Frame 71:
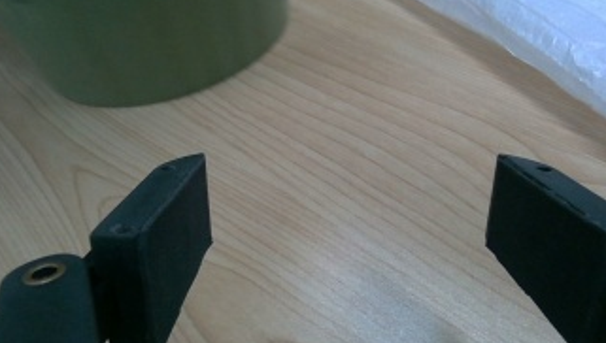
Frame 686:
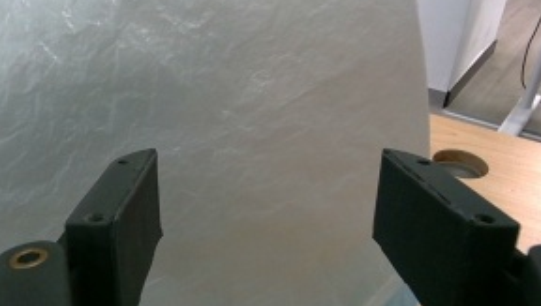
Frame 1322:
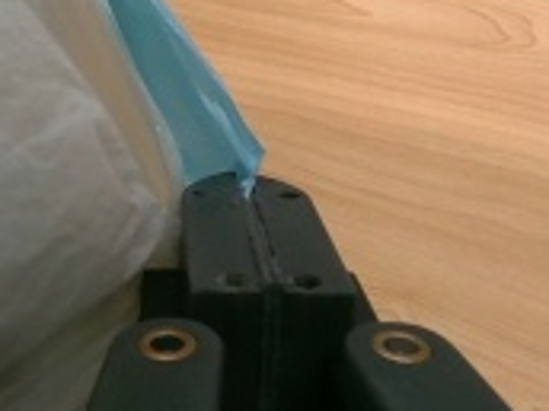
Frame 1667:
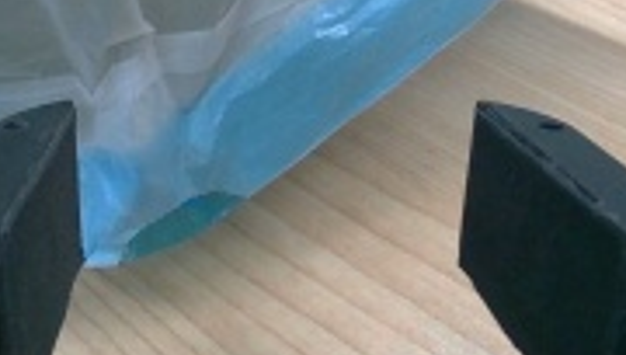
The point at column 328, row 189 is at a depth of 19.4 cm.
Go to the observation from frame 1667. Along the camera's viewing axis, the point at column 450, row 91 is 21.3 cm out.
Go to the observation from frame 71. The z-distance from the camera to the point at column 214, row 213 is 16.8 cm.
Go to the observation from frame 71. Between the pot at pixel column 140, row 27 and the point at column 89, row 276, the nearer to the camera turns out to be the point at column 89, row 276.
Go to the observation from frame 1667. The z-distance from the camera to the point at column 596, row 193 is 8.1 cm.
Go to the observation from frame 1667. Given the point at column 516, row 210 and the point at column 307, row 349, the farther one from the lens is the point at column 307, row 349.
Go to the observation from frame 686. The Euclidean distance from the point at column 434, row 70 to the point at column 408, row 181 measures 182.1 cm.
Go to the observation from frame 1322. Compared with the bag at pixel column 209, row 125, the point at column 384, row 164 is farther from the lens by 17.6 cm.
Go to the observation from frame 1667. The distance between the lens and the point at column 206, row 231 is 18.8 cm.
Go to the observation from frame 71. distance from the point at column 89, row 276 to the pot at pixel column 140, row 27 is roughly 15.2 cm
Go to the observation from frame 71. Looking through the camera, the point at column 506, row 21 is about 22.4 cm away.
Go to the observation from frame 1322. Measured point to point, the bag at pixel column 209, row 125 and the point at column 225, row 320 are 5.1 cm apart.
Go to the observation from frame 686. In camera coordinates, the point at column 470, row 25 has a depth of 171.6 cm.
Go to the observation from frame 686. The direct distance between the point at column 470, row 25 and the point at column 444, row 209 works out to 188.1 cm.
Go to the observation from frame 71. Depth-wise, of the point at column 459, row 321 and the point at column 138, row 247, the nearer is the point at column 138, row 247.
